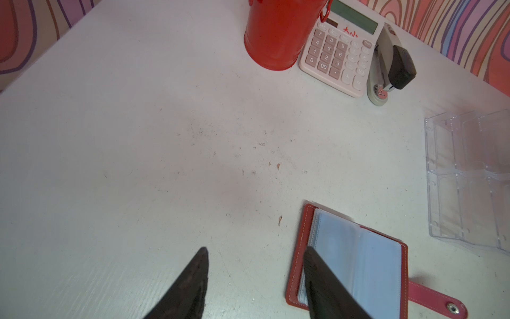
Operator: What is the remaining forward travel for the fingers to reach the stapler seen at (392, 72)?
Robot: 0.243 m
Operator: Quick sanity check: is the shiny metal snap seen at (452, 307) closer than 0.15 m to the end effector tips?
Robot: No
Operator: Looking at the image, does the stapler seen at (392, 72) sit to the right of the end effector?
Robot: Yes
Operator: Along the gripper frame's vertical axis, how far is the stapler seen at (392, 72) from where the gripper points?
Robot: 0.072 m up
